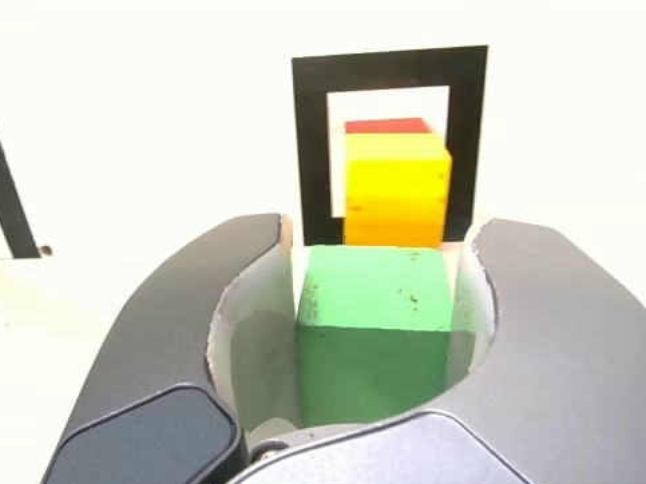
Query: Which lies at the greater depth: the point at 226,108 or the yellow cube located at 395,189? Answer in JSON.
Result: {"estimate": "point at 226,108"}
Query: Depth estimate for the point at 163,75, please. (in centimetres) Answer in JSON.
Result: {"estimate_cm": 27.3}
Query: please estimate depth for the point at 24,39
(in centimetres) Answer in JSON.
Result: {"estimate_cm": 26.6}
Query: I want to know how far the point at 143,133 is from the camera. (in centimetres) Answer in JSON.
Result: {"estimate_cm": 28.7}
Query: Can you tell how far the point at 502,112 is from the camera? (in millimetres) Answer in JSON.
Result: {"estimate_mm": 278}
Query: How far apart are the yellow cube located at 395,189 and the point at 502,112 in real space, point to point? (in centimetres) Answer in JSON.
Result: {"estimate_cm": 10.4}
